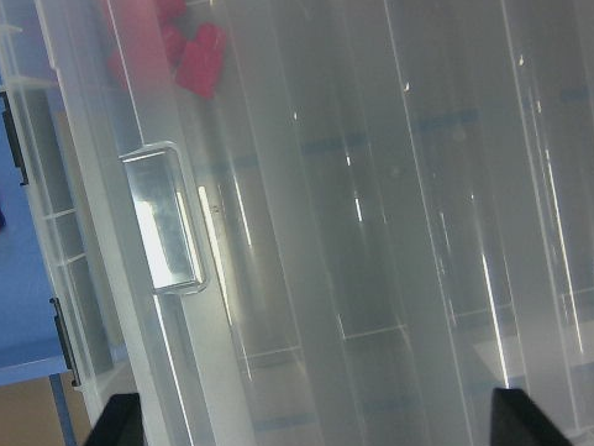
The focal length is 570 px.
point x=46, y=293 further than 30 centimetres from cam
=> Yep
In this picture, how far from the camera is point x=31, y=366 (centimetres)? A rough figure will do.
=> 48 centimetres
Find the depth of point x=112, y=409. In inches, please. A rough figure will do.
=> 5 inches
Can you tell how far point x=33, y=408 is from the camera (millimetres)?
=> 507 millimetres
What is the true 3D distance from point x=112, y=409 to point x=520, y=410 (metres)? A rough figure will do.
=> 0.09 metres
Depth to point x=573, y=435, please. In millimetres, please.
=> 322 millimetres
